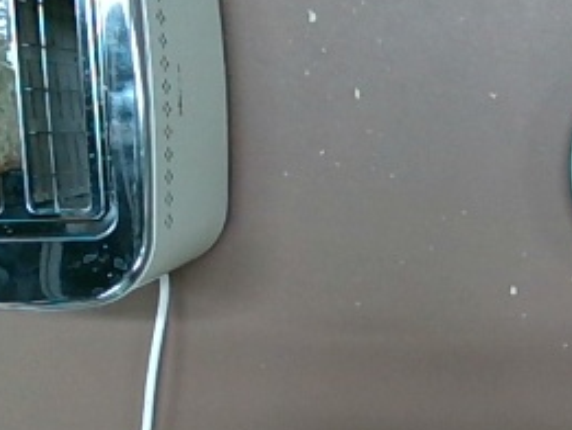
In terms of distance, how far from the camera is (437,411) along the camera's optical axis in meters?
0.644

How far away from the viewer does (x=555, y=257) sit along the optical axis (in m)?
0.613

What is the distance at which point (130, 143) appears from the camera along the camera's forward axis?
0.478 m

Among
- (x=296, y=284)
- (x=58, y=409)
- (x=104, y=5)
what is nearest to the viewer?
(x=104, y=5)

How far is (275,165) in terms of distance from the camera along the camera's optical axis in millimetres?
647

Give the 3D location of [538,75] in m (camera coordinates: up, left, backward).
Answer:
(0.101, -0.184, -0.602)

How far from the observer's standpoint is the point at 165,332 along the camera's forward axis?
2.227ft

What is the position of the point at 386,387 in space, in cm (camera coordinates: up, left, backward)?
(-13.3, -7.8, -65.0)

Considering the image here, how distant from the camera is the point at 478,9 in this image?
605 mm

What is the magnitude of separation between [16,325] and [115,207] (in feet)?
0.872

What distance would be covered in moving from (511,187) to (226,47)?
236 mm

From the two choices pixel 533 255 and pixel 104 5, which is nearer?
pixel 104 5

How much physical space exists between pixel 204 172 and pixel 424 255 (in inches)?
6.90

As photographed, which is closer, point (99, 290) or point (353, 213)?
point (99, 290)

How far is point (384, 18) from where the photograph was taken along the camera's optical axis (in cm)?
61.9

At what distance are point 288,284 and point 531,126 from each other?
218 mm

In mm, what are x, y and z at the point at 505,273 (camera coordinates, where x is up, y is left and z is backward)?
(-44, -165, -622)

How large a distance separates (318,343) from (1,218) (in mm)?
262

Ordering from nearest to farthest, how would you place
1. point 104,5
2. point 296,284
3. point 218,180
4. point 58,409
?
point 104,5, point 218,180, point 296,284, point 58,409

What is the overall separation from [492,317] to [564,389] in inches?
3.10

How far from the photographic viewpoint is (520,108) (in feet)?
1.990

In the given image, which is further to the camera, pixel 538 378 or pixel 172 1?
pixel 538 378

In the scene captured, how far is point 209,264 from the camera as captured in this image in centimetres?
66.6
